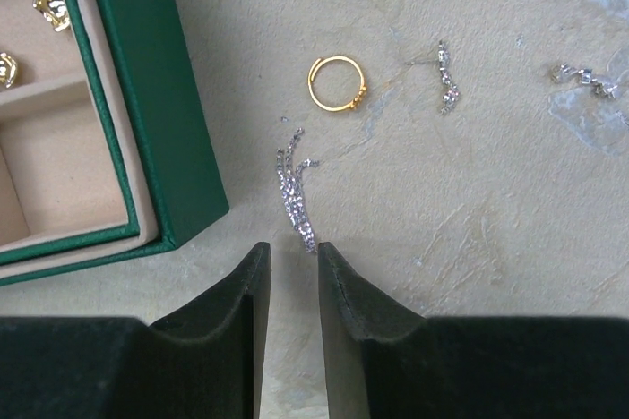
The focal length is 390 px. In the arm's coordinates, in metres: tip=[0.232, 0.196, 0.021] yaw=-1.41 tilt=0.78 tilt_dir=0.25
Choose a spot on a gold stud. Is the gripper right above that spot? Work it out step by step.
Gold stud: at (54, 16)
Spot straight below the gripper: (296, 242)
Gap right in the picture ≈ -0.067 m
Gap up in the picture ≈ 0.076 m
Picture right, in the arm's axes = (cos(yaw), sin(yaw)) = (cos(-1.41), sin(-1.41)) = (0.160, -0.987)
Picture up, in the arm's axes = (-sin(yaw), cos(yaw)) = (0.987, 0.160)
Move = gap right · picture right + gap up · picture up = -0.067 · (0.160, -0.987) + 0.076 · (0.987, 0.160) = (0.064, 0.078) m
Target = tip + move = (0.232, 0.196) + (0.064, 0.078) = (0.296, 0.274) m
Length of the move = √(0.064² + 0.078²) = 0.101 m
Lined up (within 0.02 m)? 0.101 ≥ 0.02, so no
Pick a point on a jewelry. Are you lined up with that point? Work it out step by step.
Jewelry: at (320, 61)
Spot straight below the gripper: (296, 242)
Gap right in the picture ≈ 0.010 m
Gap up in the picture ≈ 0.072 m
Picture right, in the arm's axes = (cos(yaw), sin(yaw)) = (cos(-1.41), sin(-1.41)) = (0.160, -0.987)
Picture up, in the arm's axes = (-sin(yaw), cos(yaw)) = (0.987, 0.160)
Move = gap right · picture right + gap up · picture up = 0.010 · (0.160, -0.987) + 0.072 · (0.987, 0.160) = (0.073, 0.002) m
Target = tip + move = (0.232, 0.196) + (0.073, 0.002) = (0.305, 0.198) m
Length of the move = √(0.073² + 0.002²) = 0.073 m
Lined up (within 0.02 m)? 0.073 ≥ 0.02, so no
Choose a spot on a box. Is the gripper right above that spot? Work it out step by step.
Box: at (67, 183)
Spot straight below the gripper: (296, 242)
Gap right in the picture ≈ -0.069 m
Gap up in the picture ≈ 0.027 m
Picture right, in the arm's axes = (cos(yaw), sin(yaw)) = (cos(-1.41), sin(-1.41)) = (0.160, -0.987)
Picture up, in the arm's axes = (-sin(yaw), cos(yaw)) = (0.987, 0.160)
Move = gap right · picture right + gap up · picture up = -0.069 · (0.160, -0.987) + 0.027 · (0.987, 0.160) = (0.016, 0.072) m
Target = tip + move = (0.232, 0.196) + (0.016, 0.072) = (0.248, 0.268) m
Length of the move = √(0.016² + 0.072²) = 0.074 m
Lined up (within 0.02 m)? 0.074 ≥ 0.02, so no
